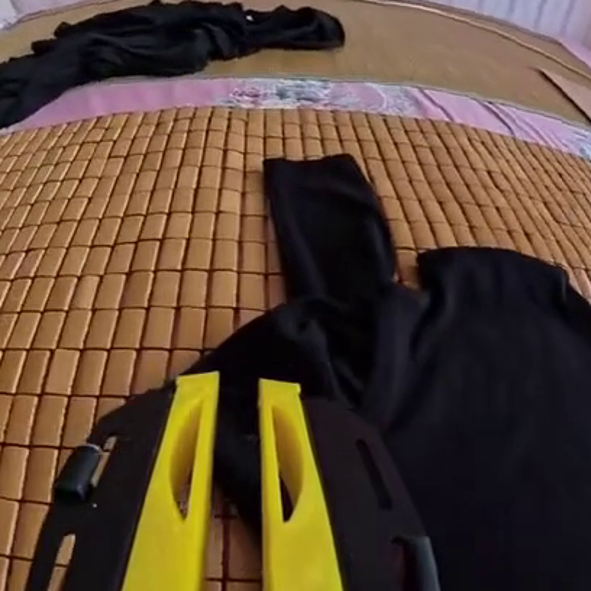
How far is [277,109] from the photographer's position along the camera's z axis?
56.0cm

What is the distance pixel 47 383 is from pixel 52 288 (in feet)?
0.322

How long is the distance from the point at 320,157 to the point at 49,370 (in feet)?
1.233

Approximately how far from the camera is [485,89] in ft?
2.453

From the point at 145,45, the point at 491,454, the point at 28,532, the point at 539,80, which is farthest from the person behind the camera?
the point at 539,80

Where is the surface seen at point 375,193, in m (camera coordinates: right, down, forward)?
(0.090, -0.115, 0.452)

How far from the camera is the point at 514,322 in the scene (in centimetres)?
35.0

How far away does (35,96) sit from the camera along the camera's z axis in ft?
1.843

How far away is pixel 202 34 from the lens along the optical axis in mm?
650

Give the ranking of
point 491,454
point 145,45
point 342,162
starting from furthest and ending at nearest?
point 145,45
point 342,162
point 491,454

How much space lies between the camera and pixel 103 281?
337mm

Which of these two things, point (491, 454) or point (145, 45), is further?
point (145, 45)

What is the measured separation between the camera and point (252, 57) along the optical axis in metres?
0.705

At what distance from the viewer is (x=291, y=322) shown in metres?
0.297

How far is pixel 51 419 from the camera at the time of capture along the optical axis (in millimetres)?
253

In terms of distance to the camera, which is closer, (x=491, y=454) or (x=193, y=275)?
(x=491, y=454)

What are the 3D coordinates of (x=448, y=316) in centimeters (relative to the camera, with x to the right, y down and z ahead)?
(13.1, 1.5, 34.0)

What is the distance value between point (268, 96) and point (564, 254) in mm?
457

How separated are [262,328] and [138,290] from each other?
0.120m

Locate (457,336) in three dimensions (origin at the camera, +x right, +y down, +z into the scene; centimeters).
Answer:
(13.6, 3.1, 33.1)

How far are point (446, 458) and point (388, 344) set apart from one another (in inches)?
3.65

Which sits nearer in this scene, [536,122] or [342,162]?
[342,162]

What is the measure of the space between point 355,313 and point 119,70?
61.5cm
